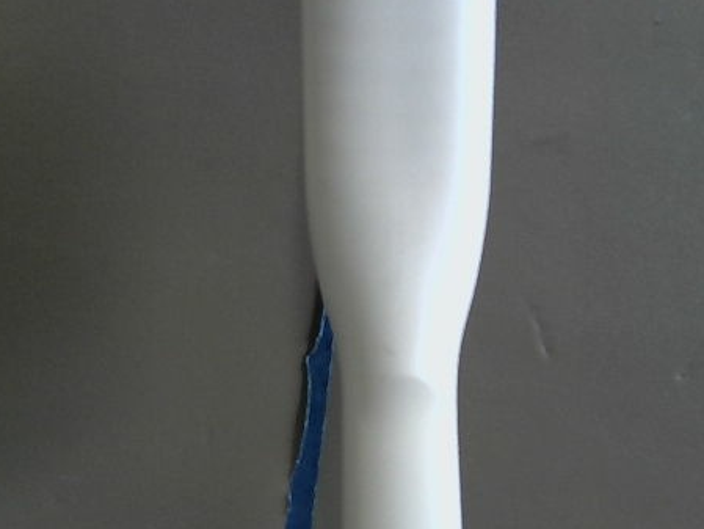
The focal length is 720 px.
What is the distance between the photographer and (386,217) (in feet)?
0.38

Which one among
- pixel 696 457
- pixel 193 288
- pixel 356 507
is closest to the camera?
pixel 356 507

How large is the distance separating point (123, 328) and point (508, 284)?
148 millimetres

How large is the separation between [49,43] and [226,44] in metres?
0.07

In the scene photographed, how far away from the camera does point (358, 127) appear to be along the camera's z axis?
118 millimetres

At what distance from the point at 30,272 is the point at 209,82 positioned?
0.10m

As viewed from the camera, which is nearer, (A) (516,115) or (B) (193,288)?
(A) (516,115)

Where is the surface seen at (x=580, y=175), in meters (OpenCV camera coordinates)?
(0.079, -0.031, 0.252)

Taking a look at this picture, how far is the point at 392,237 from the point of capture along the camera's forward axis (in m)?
0.12

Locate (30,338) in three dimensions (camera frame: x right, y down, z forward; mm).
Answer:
(-129, 30, 287)

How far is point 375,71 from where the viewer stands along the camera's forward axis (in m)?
0.12

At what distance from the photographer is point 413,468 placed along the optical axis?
11.3 cm

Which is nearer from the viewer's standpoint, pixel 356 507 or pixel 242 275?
pixel 356 507

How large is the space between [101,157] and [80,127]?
0.01 m

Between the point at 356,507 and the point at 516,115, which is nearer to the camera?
the point at 356,507

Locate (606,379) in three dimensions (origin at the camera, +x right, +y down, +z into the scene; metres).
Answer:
(0.088, 0.040, 0.252)

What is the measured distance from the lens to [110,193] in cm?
28.1

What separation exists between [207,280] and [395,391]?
172 millimetres

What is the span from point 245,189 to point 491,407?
120mm

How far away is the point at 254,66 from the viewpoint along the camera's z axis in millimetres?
271

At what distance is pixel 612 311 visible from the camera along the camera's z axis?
251mm

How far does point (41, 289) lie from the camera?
28.6 centimetres

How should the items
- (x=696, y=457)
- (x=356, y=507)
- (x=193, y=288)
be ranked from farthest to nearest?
(x=193, y=288)
(x=696, y=457)
(x=356, y=507)
